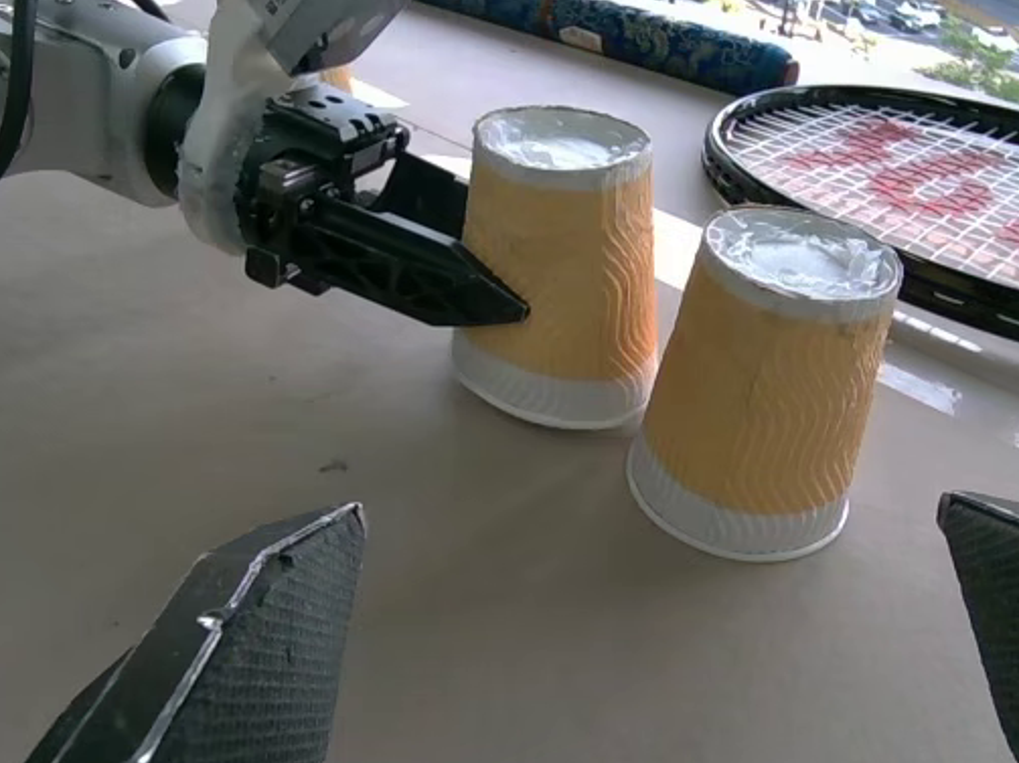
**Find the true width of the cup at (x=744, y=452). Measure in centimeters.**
5.7 cm

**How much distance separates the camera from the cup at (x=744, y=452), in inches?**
8.6 in

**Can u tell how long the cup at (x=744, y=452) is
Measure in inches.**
3.9 in

